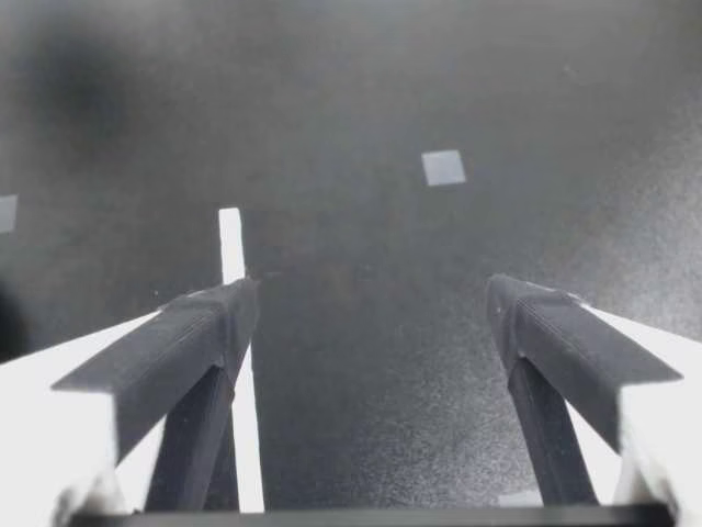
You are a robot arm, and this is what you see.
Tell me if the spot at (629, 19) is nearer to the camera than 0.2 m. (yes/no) no
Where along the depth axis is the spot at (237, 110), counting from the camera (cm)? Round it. 32 cm
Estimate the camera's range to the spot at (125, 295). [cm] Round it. 28 cm
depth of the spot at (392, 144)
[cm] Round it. 31 cm
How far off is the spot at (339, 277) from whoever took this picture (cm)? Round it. 29 cm
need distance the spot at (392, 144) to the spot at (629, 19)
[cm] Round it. 14 cm
